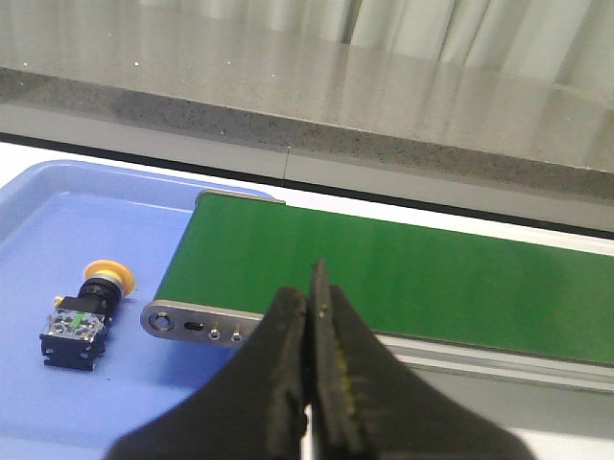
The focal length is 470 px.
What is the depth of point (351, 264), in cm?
36.9
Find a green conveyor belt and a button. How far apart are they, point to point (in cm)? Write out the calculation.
Green conveyor belt: pixel (385, 278), depth ≈ 36.0 cm
Button: pixel (84, 317), depth ≈ 32.2 cm
Gap in the image plane ≈ 21.2 cm
Depth gap = 36.0 - 32.2 = 3.8 cm
Total distance = sqrt(gap in the image plane^2 + depth gap^2) = sqrt(21.2^2 + 3.8^2) = 21.5 cm
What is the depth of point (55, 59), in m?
0.594
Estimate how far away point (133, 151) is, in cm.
59.5
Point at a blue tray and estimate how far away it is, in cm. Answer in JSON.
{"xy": [59, 220], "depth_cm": 45.9}
